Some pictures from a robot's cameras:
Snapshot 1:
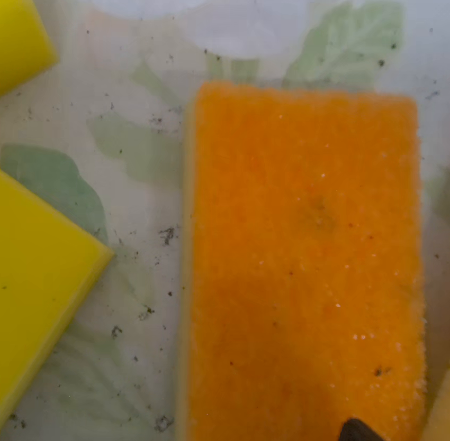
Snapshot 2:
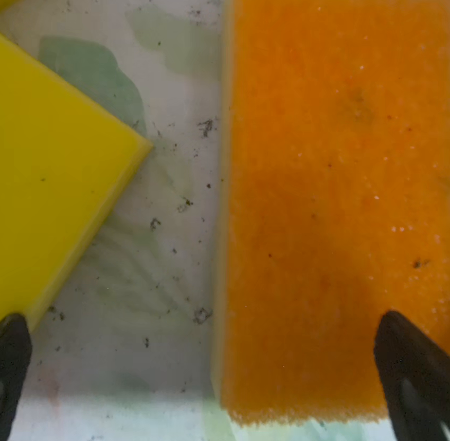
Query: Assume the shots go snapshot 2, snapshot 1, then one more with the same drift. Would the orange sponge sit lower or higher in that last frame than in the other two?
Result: Lower
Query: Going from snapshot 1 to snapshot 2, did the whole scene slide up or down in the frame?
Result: Up
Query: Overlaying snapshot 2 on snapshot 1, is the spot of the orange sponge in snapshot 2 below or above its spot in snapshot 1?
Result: Above
